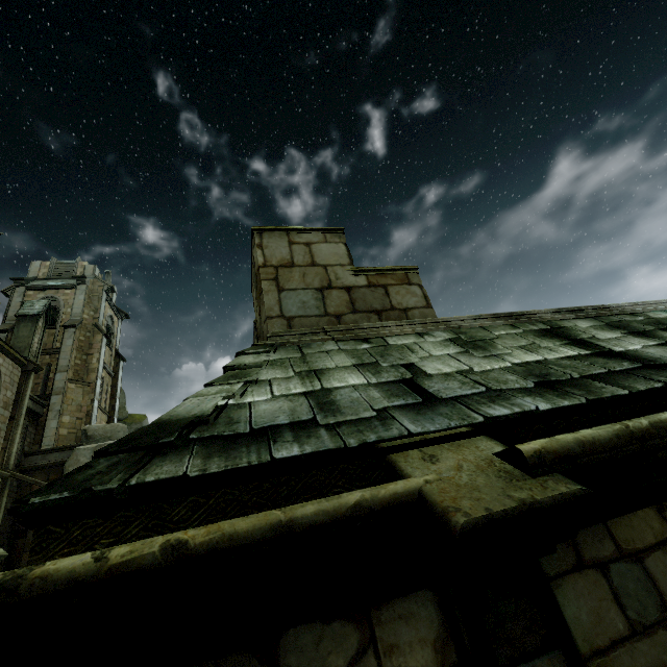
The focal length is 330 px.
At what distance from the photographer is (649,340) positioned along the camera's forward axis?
3.77m

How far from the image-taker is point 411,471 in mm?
1725

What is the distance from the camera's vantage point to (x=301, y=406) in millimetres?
2324

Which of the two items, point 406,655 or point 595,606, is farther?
point 595,606

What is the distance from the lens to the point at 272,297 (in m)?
4.05

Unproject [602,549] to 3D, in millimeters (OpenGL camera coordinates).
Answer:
(1396, -1120, -1728)

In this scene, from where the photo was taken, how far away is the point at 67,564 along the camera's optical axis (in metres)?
1.21

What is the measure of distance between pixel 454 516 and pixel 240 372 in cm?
197

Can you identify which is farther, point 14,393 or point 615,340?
point 14,393

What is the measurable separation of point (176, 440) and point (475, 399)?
78.2 inches

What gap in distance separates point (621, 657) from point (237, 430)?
2.13 metres

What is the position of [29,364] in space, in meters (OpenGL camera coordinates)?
(-18.55, -1.88, -20.36)

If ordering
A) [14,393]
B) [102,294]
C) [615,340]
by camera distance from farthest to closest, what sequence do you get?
[102,294]
[14,393]
[615,340]

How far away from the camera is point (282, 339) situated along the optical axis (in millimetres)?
3484

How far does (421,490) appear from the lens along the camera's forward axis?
157cm

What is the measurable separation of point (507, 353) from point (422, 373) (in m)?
1.07

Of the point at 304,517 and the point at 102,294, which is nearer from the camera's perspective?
the point at 304,517

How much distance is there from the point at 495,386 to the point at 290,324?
226 centimetres

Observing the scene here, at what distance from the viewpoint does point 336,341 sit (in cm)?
346

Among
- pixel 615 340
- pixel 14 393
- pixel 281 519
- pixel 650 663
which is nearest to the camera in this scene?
pixel 281 519

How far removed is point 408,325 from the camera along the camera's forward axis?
405 cm

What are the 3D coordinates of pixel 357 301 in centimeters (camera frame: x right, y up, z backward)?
(31, 41, -429)

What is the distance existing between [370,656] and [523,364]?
2.58 m
